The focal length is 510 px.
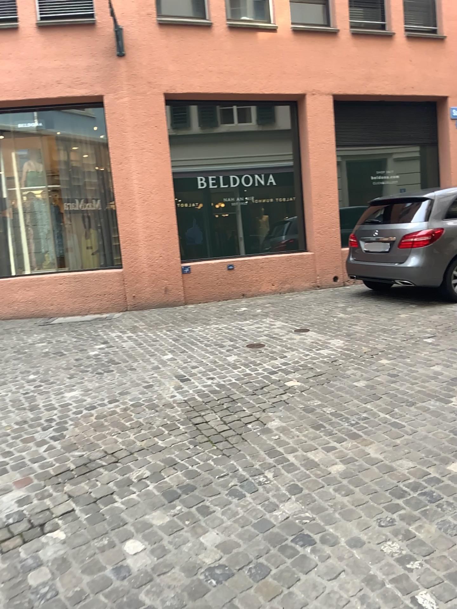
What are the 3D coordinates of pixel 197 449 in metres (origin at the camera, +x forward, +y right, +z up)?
(3.13, -0.18, -0.94)

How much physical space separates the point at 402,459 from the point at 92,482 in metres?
1.72

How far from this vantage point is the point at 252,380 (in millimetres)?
4293

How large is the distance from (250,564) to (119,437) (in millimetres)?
1476

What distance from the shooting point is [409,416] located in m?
3.33

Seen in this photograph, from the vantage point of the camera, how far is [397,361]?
4.39 metres

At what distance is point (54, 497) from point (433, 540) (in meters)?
1.87

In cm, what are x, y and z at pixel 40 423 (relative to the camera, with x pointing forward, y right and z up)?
(359, -133, -89)

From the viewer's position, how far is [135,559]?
2.17 meters

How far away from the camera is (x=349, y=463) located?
2830 millimetres

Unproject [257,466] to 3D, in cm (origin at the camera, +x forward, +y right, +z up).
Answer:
(289, 17, -96)

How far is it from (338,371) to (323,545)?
7.36 feet

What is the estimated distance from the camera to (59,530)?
2400 millimetres

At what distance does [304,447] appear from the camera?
307 centimetres

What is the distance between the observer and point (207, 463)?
2.94m

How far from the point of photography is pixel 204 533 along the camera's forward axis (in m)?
2.32
